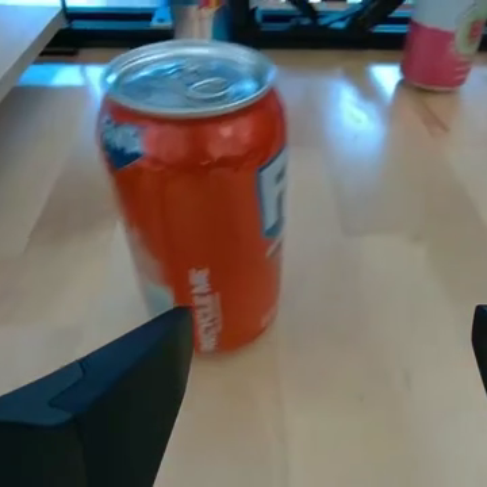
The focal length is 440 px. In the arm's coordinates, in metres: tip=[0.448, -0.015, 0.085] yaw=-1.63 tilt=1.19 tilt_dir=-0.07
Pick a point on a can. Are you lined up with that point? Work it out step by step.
Can: at (192, 130)
Going straight down, the gripper lands at: (301, 472)
Gap right in the picture ≈ -0.039 m
Gap up in the picture ≈ 0.052 m
Picture right, in the arm's axes = (cos(yaw), sin(yaw)) = (cos(-1.63), sin(-1.63)) = (-0.059, -0.998)
Picture up, in the arm's axes = (-sin(yaw), cos(yaw)) = (0.998, -0.059)
Move = gap right × picture right + gap up × picture up = -0.039 × (-0.059, -0.998) + 0.052 × (0.998, -0.059) = (0.054, 0.036) m
Target = tip + move = (0.448, -0.015) + (0.054, 0.036) = (0.502, 0.021) m
Distance to move = √(0.054² + 0.036²) = 0.065 m
Lined up (within 0.02 m)? 0.065 ≥ 0.02, so no
